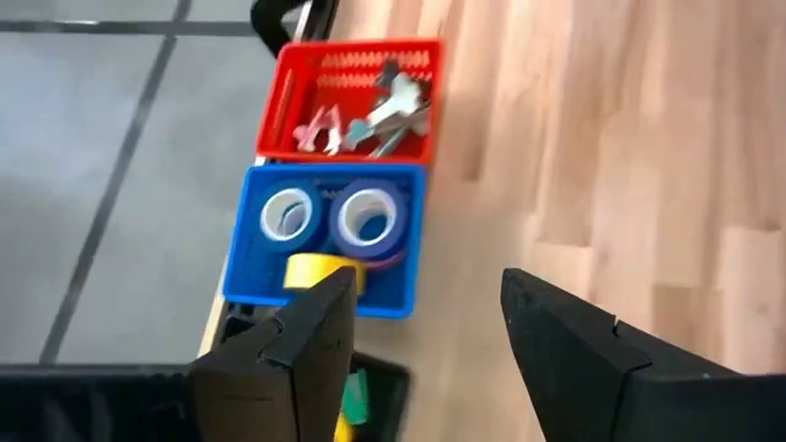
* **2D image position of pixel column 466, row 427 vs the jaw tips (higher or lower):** Lower
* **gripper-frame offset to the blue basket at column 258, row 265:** Left: 12.2 cm, down: 8.6 cm and forward: 19.4 cm
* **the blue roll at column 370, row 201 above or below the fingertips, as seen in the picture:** Above
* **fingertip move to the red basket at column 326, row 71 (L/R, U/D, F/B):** Left: 7.8 cm, up: 6.3 cm and forward: 31.1 cm
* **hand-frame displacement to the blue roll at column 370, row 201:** Left: 3.1 cm, down: 3.4 cm and forward: 20.0 cm
